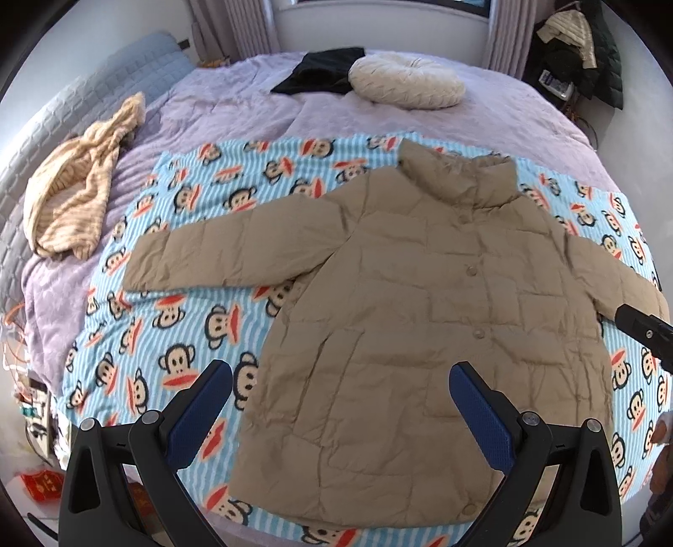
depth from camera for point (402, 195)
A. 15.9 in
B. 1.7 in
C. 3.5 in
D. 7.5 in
A
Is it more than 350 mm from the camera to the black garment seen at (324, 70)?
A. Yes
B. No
A
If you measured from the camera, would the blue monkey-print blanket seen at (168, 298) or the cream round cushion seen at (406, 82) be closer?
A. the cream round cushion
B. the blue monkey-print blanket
B
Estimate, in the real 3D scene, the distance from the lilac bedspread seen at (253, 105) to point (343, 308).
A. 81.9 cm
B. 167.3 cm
A
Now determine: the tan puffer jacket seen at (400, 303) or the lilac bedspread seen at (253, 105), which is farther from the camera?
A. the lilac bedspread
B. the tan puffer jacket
A
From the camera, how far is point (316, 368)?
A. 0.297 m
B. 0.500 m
A
